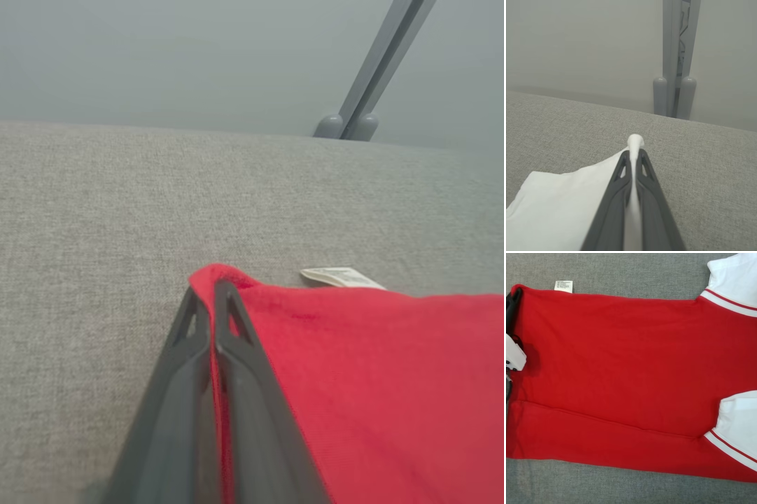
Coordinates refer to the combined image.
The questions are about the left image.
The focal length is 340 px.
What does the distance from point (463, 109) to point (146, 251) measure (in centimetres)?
67.8

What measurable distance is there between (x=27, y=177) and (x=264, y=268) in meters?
0.120

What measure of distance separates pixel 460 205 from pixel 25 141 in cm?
26.1

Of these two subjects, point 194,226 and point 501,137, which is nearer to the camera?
point 194,226

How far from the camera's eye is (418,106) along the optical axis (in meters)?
0.596

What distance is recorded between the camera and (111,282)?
124mm

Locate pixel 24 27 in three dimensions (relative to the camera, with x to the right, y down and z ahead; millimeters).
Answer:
(-251, -250, 353)

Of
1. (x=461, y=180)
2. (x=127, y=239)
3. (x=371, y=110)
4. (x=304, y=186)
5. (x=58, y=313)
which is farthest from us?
(x=371, y=110)

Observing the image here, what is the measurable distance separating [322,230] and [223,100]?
15.07 inches

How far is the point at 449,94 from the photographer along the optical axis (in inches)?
23.27

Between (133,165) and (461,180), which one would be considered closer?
(133,165)

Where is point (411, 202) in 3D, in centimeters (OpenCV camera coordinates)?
(9.6, -3.0, 21.4)

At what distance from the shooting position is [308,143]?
0.239 metres

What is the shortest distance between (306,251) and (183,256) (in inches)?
2.24

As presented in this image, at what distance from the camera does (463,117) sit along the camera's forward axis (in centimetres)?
63.5

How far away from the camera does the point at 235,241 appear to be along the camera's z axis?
0.507 feet

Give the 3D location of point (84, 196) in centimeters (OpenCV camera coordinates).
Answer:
(-7.8, -2.6, 15.3)

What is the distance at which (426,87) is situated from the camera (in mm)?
572

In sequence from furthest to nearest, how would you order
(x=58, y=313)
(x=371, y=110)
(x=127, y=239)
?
(x=371, y=110)
(x=127, y=239)
(x=58, y=313)

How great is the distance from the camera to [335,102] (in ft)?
1.787

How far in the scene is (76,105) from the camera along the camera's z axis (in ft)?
1.415

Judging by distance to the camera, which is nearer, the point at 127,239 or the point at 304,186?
the point at 127,239

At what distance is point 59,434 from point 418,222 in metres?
0.197
